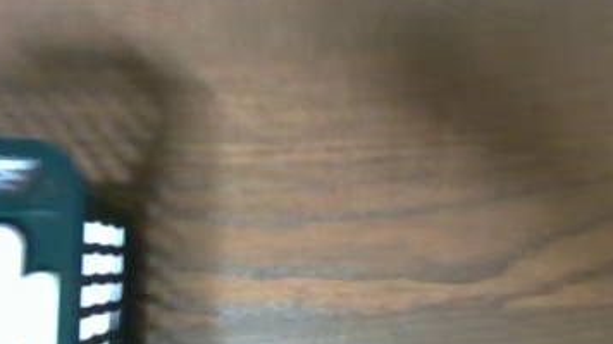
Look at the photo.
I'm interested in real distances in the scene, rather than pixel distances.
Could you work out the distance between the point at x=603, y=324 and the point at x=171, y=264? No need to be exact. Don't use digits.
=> Twenty-two centimetres
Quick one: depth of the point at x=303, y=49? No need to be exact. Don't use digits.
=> Thirty centimetres
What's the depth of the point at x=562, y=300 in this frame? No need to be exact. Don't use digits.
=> Twenty-six centimetres
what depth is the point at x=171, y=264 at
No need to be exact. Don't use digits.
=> Twenty-eight centimetres
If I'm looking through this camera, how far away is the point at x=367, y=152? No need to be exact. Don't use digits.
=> Twenty-eight centimetres
